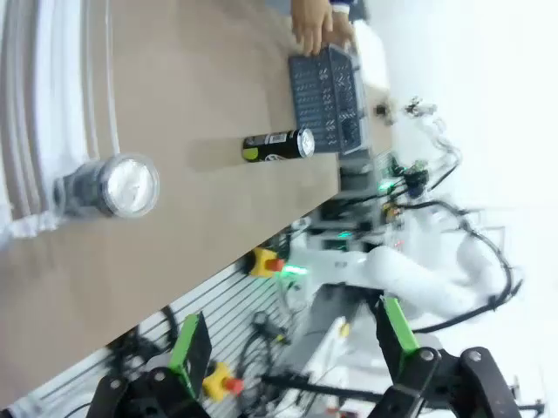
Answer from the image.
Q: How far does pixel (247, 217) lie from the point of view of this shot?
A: From the viewpoint of this photo, pixel (247, 217) is 653 mm away.
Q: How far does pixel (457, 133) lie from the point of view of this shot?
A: From the viewpoint of this photo, pixel (457, 133) is 3570 mm away.
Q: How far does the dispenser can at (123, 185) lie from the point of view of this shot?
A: From the viewpoint of this photo, the dispenser can at (123, 185) is 243 mm away.
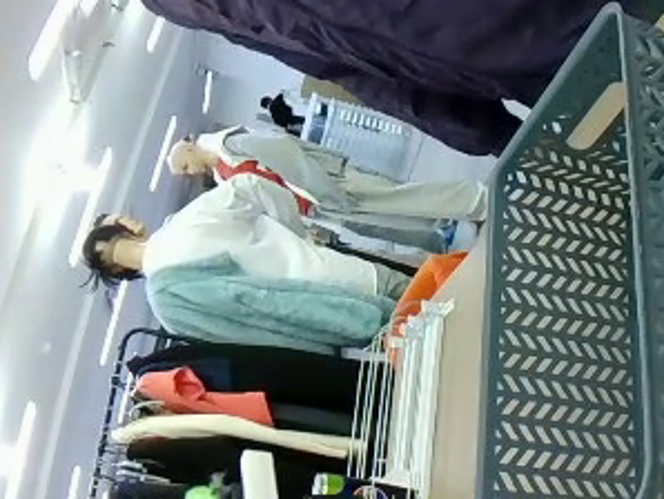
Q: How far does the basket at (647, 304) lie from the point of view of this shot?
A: From the viewpoint of this photo, the basket at (647, 304) is 357 mm away.
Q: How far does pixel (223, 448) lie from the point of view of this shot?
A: From the viewpoint of this photo, pixel (223, 448) is 1576 mm away.
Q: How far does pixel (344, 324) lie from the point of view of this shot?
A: From the viewpoint of this photo, pixel (344, 324) is 1940 mm away.
